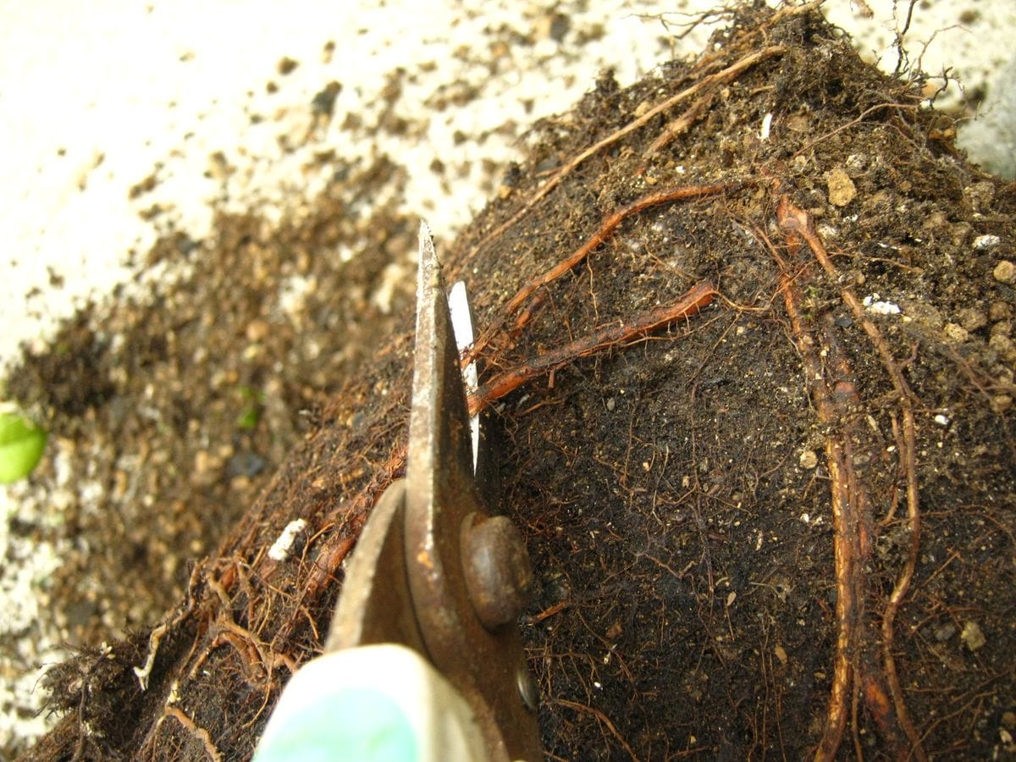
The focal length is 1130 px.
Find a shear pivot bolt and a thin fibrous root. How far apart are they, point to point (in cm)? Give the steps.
Shear pivot bolt: pixel (494, 569), depth ~ 16.2 cm
Thin fibrous root: pixel (588, 250), depth ~ 21.0 cm
Difference in the image plane ~ 5.4 cm
Depth difference = 21.0 - 16.2 = 4.8 cm
Distance = sqrt(difference in the image plane**2 + depth difference**2) = sqrt(5.4**2 + 4.8**2) = 7.2 cm
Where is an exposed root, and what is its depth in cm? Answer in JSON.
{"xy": [632, 128], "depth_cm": 22.8}
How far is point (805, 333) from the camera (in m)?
0.189
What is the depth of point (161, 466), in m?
0.304
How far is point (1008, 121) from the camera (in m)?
0.264
